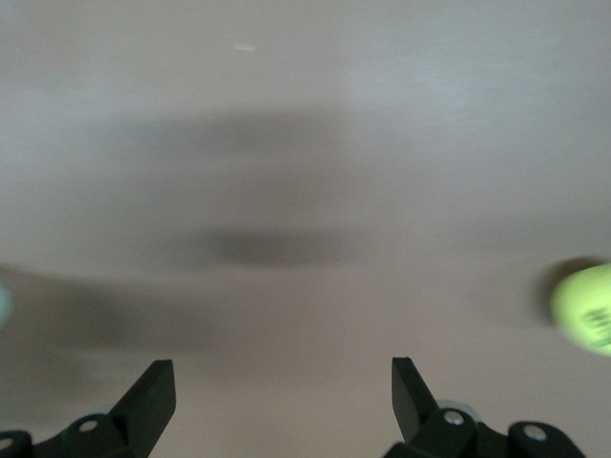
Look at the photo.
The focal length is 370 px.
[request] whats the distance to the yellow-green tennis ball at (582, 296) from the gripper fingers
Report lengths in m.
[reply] About 0.247 m.
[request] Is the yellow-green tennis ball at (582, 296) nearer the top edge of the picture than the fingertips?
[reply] Yes.
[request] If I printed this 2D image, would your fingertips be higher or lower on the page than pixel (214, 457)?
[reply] Higher.
